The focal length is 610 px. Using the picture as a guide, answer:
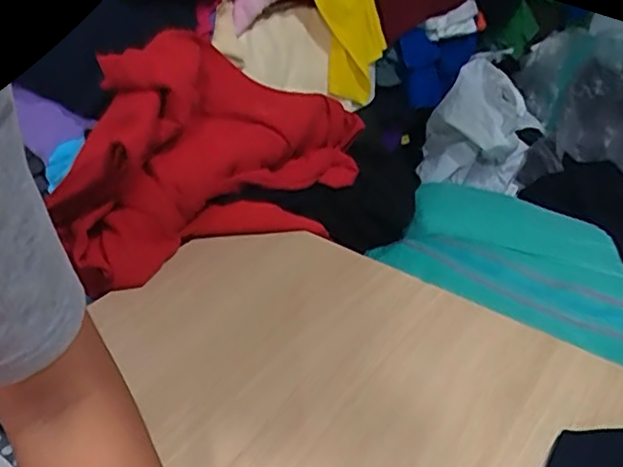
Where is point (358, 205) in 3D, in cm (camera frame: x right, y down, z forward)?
(8.1, -4.8, 105.2)

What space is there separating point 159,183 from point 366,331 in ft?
1.09

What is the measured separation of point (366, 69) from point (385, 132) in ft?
0.46

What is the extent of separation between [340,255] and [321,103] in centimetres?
36.0

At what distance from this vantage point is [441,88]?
60.18 inches

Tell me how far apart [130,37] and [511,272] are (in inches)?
29.55

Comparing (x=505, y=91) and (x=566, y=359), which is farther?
(x=505, y=91)

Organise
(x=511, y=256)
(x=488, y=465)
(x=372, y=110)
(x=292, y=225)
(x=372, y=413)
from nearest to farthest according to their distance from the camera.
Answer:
(x=488, y=465), (x=372, y=413), (x=292, y=225), (x=511, y=256), (x=372, y=110)

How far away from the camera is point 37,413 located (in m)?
0.36

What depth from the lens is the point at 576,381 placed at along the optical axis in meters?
0.60

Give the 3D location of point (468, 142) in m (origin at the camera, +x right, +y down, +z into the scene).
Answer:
(0.354, -0.206, 1.369)

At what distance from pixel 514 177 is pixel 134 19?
2.851ft

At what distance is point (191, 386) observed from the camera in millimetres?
633

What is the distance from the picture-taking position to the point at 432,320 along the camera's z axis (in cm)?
70.2

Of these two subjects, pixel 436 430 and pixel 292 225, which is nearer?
pixel 436 430

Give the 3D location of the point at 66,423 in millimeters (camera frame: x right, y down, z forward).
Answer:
(-145, 113, 361)

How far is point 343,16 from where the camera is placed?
121.8 centimetres

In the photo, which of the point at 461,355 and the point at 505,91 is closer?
the point at 461,355

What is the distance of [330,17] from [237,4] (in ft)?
0.67

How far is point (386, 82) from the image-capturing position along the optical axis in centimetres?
137.3

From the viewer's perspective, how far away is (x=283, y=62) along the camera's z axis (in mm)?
1215

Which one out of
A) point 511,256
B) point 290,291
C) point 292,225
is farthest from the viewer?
point 511,256

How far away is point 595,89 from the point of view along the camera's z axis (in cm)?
168.7
